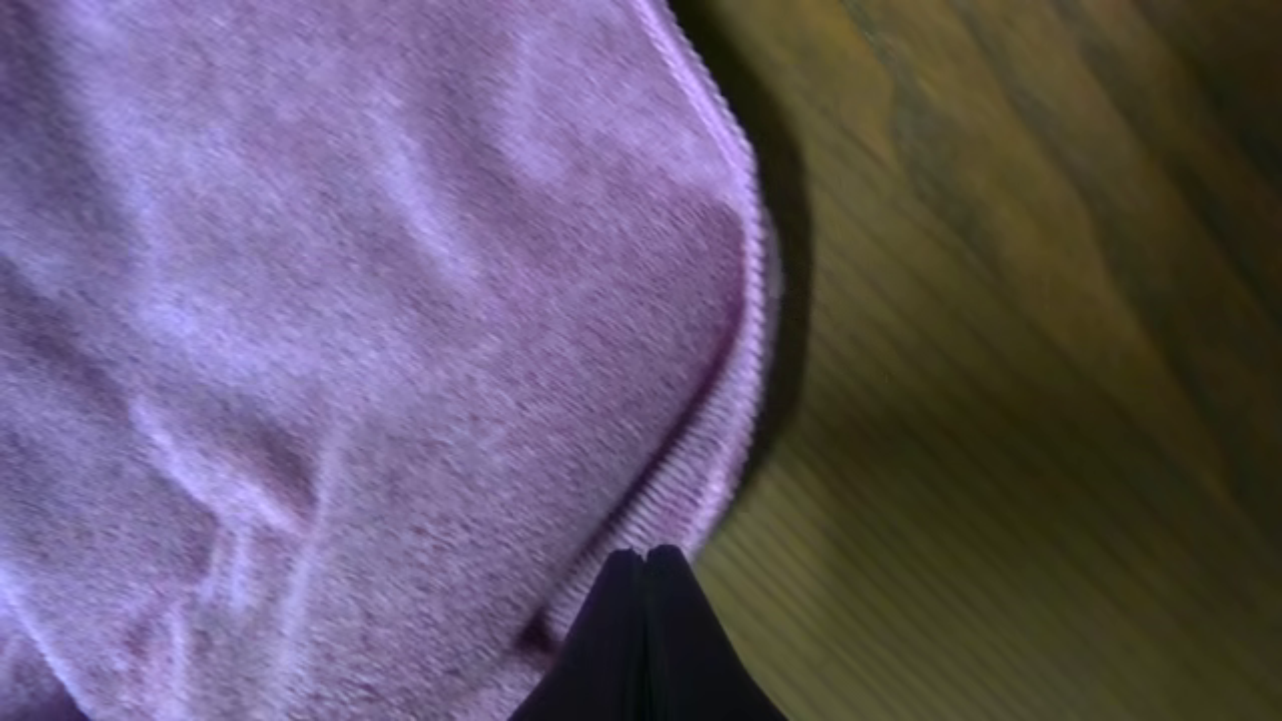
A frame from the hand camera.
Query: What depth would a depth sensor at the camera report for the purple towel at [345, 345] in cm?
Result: 14.3
